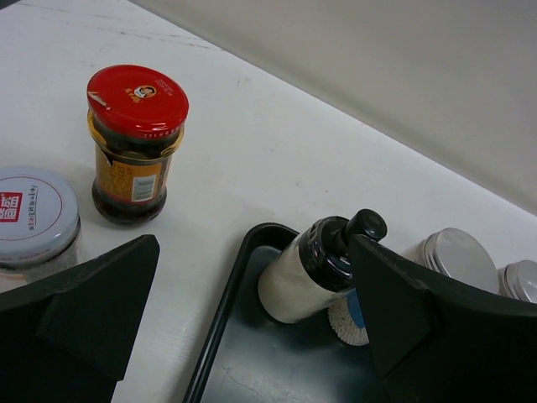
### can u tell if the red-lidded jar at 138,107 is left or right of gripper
left

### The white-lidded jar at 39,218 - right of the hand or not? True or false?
false

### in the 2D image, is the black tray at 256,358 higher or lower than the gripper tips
lower

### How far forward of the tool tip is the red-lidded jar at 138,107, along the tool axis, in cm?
10.3 cm

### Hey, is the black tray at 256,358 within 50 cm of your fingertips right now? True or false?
true

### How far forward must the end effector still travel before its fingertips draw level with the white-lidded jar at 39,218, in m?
0.034 m

